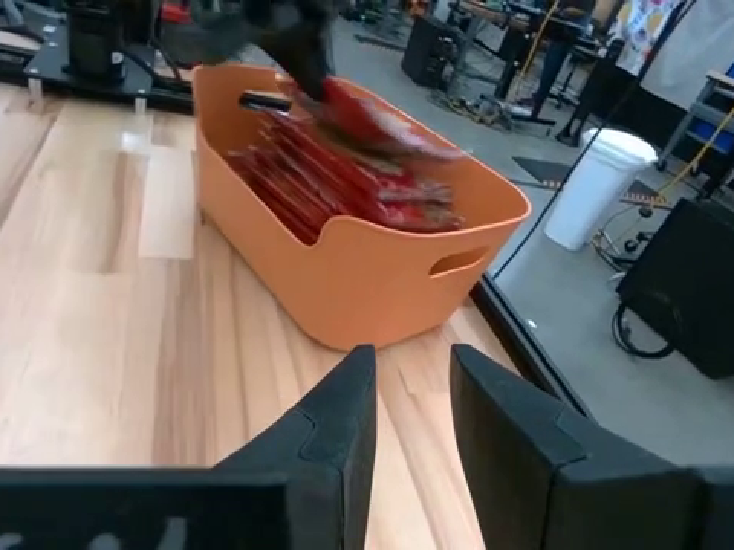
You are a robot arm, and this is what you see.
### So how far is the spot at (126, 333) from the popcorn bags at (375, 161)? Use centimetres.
roughly 22.0 centimetres

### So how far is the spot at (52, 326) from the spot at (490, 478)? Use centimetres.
roughly 31.4 centimetres

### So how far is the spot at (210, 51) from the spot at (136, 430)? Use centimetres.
roughly 23.3 centimetres

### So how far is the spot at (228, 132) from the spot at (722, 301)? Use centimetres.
roughly 218.7 centimetres

